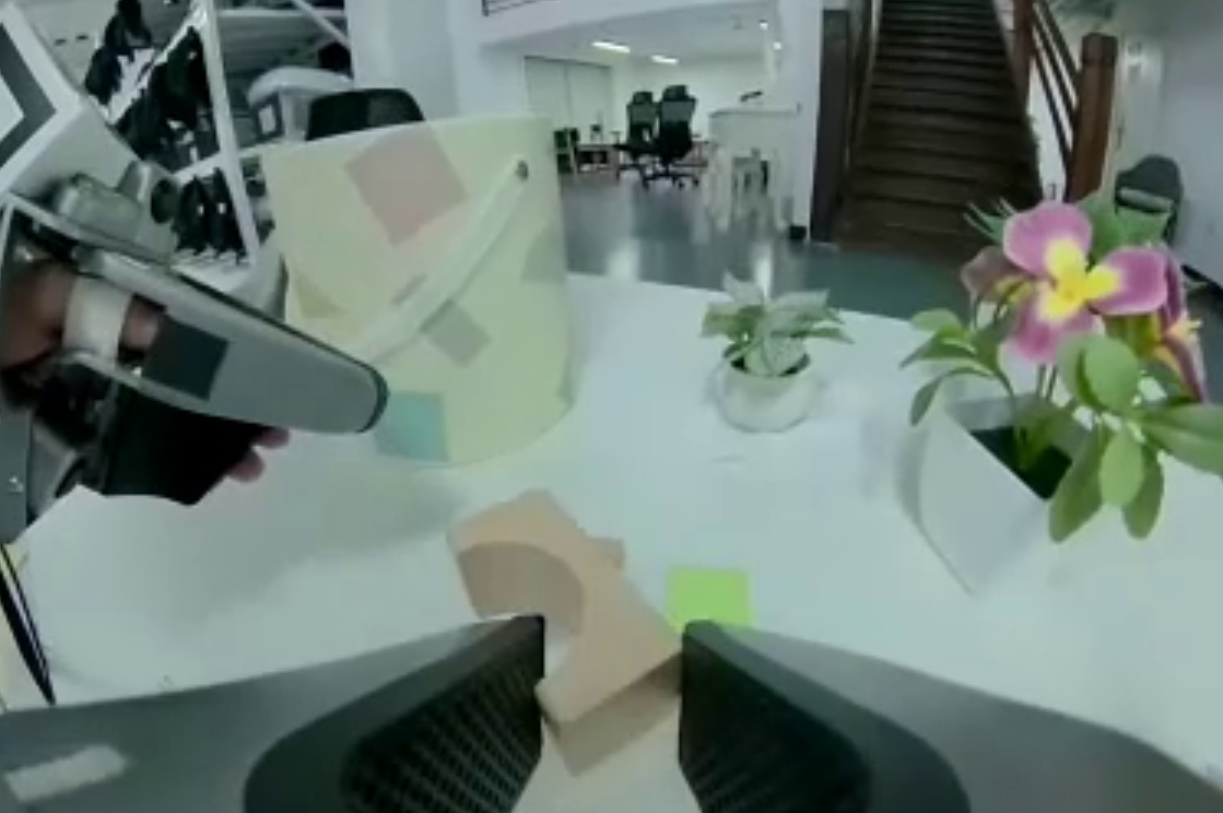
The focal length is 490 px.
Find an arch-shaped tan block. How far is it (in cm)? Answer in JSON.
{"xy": [513, 545], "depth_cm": 12.5}
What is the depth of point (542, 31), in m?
5.267
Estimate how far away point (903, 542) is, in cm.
21.1
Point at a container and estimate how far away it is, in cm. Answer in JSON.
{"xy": [434, 329], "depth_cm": 23.9}
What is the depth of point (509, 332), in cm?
26.3
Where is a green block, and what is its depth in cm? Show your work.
Position in the image: (709, 598)
Opposite edges: (667, 598), (752, 598)
Apparent size = 752 - 667 = 85 px
True size ≈ 3.0 cm
Depth = focal length * true size / apparent size = 490 * 3.0 / 85 = 17.3 cm
